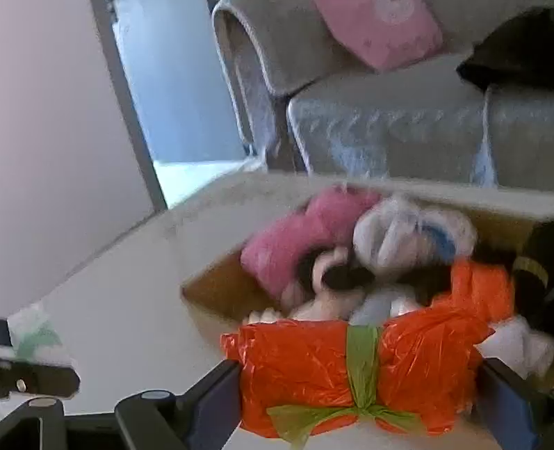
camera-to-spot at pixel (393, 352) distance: 12 centimetres
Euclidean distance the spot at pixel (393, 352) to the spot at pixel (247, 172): 73 centimetres
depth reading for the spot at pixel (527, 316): 32 centimetres
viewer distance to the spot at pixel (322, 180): 73 centimetres
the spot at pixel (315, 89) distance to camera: 154 centimetres
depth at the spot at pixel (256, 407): 12 centimetres
